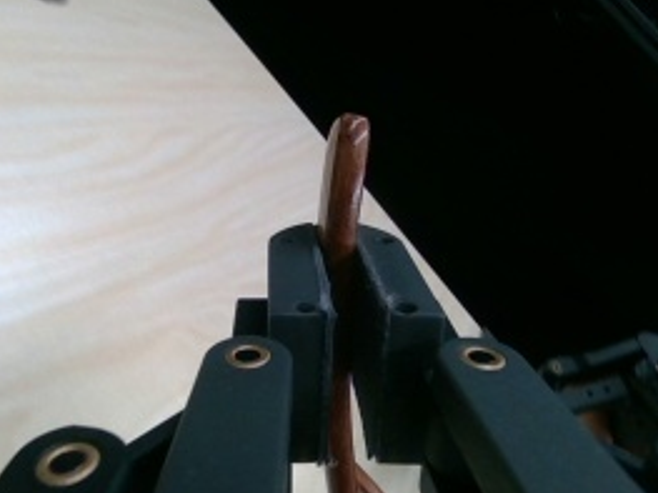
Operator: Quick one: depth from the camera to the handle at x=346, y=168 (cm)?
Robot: The camera is 9.5 cm from the handle at x=346, y=168.
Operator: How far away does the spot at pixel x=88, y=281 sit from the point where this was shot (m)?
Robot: Estimated at 0.235 m.
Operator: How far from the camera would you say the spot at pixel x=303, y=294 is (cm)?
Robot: Looks like 8.4 cm.
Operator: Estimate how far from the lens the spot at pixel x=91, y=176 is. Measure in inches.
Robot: About 10.9 in from the camera.
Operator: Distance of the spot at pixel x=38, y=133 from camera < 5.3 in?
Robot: No
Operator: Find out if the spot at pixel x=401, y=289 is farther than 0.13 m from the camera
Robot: No
